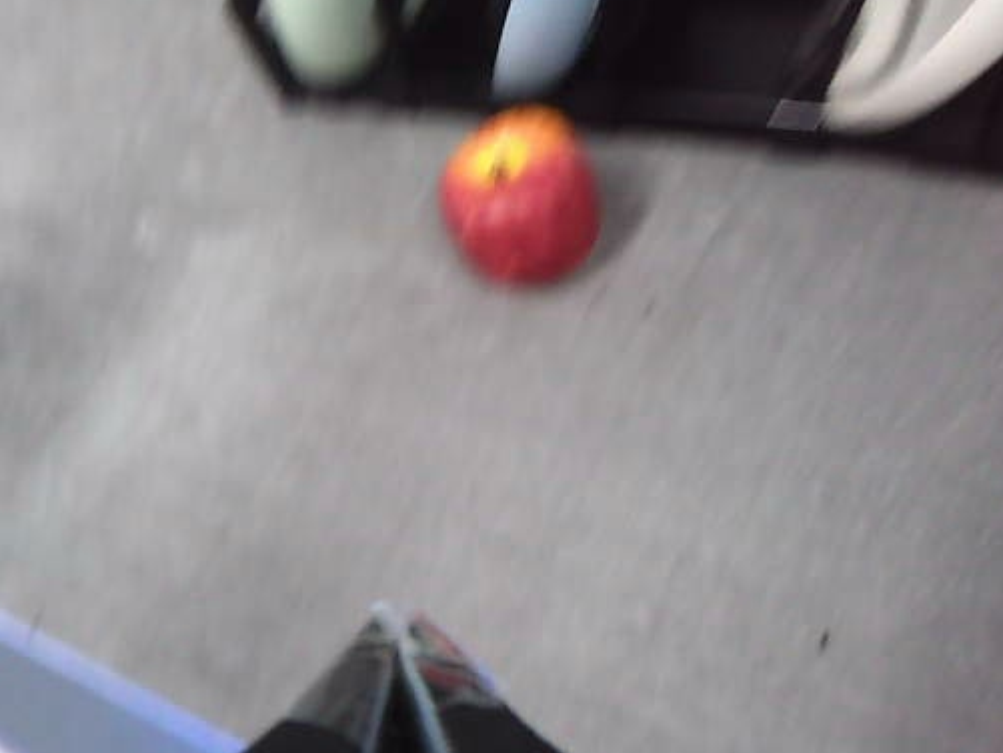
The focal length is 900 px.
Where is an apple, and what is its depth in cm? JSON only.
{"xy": [517, 185], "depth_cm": 38.8}
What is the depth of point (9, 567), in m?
0.467
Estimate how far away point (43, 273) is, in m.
0.572
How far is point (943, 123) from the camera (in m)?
0.382
